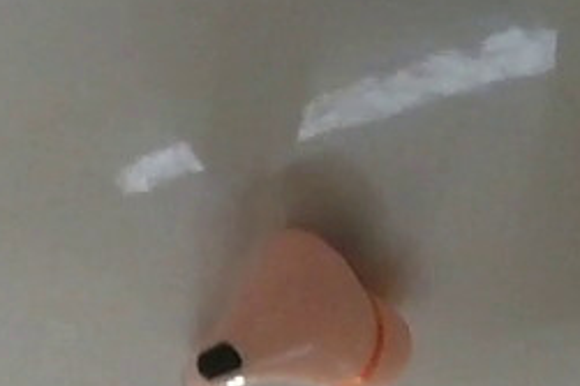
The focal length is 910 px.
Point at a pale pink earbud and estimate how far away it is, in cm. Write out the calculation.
Pixel: (306, 327)
Endpoints: (299, 229), (299, 382)
Span in pixels = 382 - 229 = 153 px
Actual span ≈ 1.6 cm
Depth = focal length · actual span / span in pixels = 910 · 1.6 / 153 = 9.5 cm
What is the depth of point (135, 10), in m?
0.085
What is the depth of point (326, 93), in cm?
8.8
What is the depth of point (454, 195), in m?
0.095
